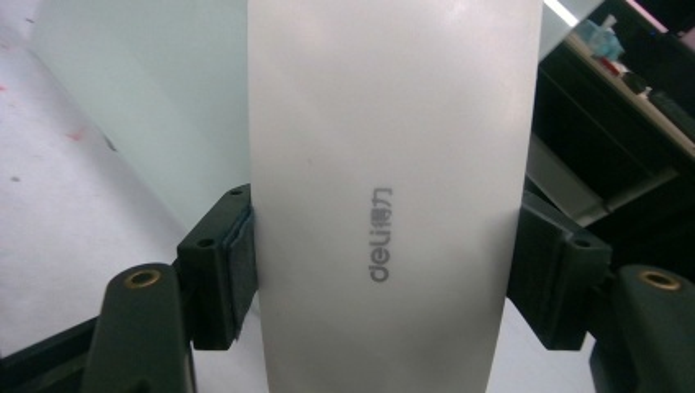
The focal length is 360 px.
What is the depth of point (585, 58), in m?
0.994
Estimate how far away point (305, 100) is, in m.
0.081
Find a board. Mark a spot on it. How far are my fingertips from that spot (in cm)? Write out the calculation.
Where the fingertips would meet: pixel (375, 217), depth ≈ 11.2 cm
Board: pixel (392, 82), depth ≈ 7.8 cm
Ahead = object depth - fingertip depth = 7.8 - 11.2 = -3.4 cm
Right of the fingertips ≈ 0.1 cm
Down from the fingertips ≈ -3.2 cm
Straight-line distance = √(ahead² + right² + down²) = √((-3.4)² + 0.1² + (-3.2)²) = 4.7 cm
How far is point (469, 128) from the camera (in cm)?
7.9
